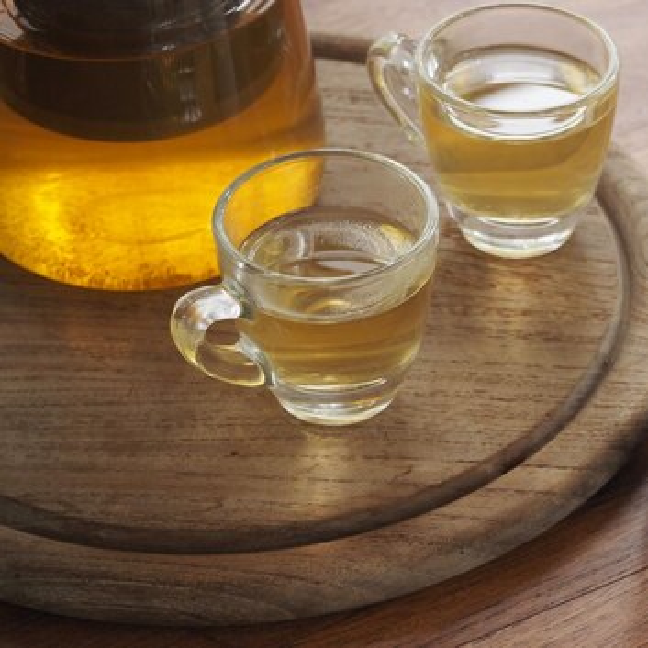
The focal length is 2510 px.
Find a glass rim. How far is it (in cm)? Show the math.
Position in the image: (325, 153)
Opposite edges: (212, 217), (437, 208)
Size in pixels = √((437 − 212)² + (217 − 208)²) = 225 px
Physical size ≈ 6.8 cm
Depth = focal length × physical size / size in pixels = 2510 × 6.8 / 225 = 75.9 cm
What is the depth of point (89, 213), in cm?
80.5
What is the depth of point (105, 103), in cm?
78.0
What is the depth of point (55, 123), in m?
0.790
